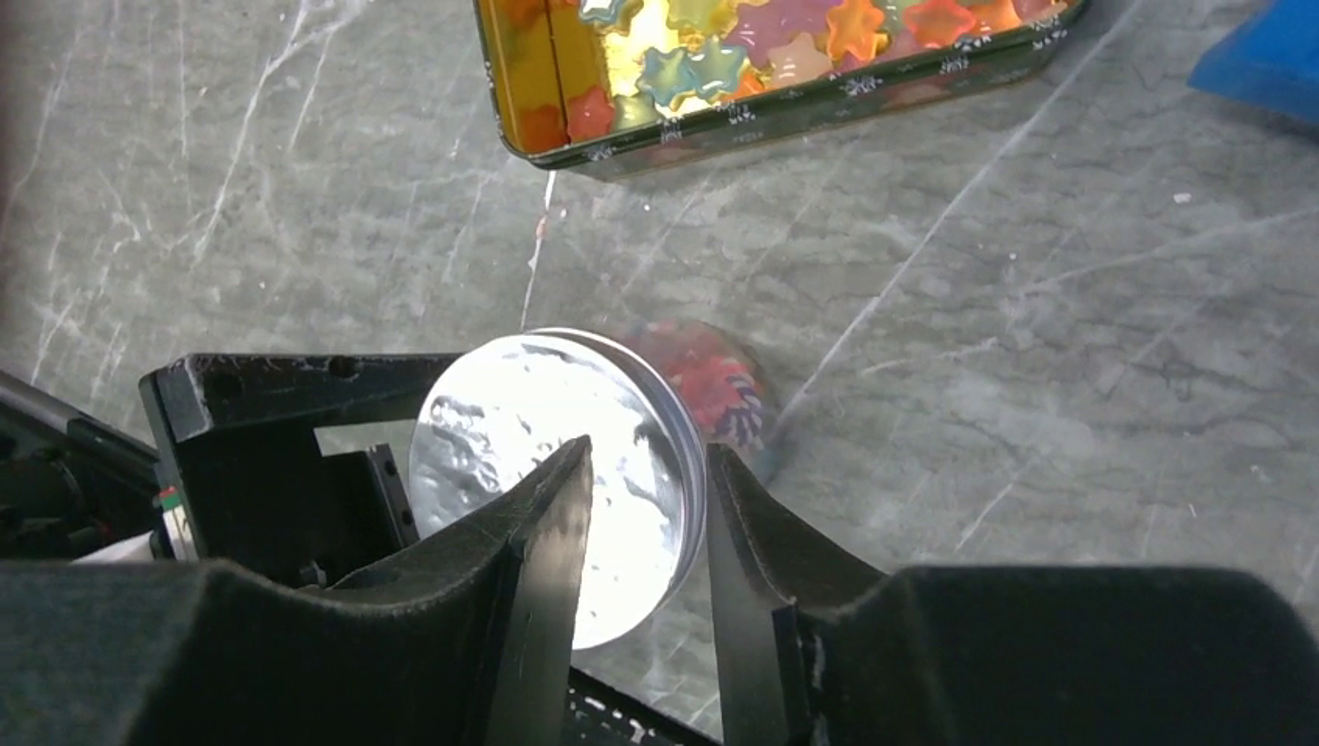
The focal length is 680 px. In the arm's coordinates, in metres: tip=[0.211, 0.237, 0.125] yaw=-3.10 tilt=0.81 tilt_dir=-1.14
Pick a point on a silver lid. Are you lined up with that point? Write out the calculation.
Silver lid: pixel (534, 392)
Going straight down, the gripper lands at: (667, 442)
Error right in the image ≈ -0.037 m
Error up in the image ≈ 0.010 m
Image right, in the arm's axes = (cos(yaw), sin(yaw)) = (cos(-3.10), sin(-3.10)) = (-0.999, -0.042)
Image up, in the arm's axes = (-sin(yaw), cos(yaw)) = (0.042, -0.999)
Move = error right × image right + error up × image up = -0.037 × (-0.999, -0.042) + 0.010 × (0.042, -0.999) = (0.037, -0.008) m
Goal = tip + move = (0.211, 0.237) + (0.037, -0.008) = (0.248, 0.229) m
Distance to move = √(0.037² + (-0.008)²) = 0.038 m
Lined up (within 0.02 m)? 0.038 ≥ 0.02, so no
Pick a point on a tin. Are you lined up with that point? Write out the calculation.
Tin: pixel (638, 84)
Going straight down, the gripper lands at: (667, 442)
Error right in the image ≈ -0.049 m
Error up in the image ≈ 0.109 m
Image right, in the arm's axes = (cos(yaw), sin(yaw)) = (cos(-3.10), sin(-3.10)) = (-0.999, -0.042)
Image up, in the arm's axes = (-sin(yaw), cos(yaw)) = (0.042, -0.999)
Move = error right × image right + error up × image up = -0.049 × (-0.999, -0.042) + 0.109 × (0.042, -0.999) = (0.054, -0.107) m
Goal = tip + move = (0.211, 0.237) + (0.054, -0.107) = (0.265, 0.130) m
Distance to move = √(0.054² + (-0.107)²) = 0.120 m
Lined up (within 0.02 m)? 0.120 ≥ 0.02, so no
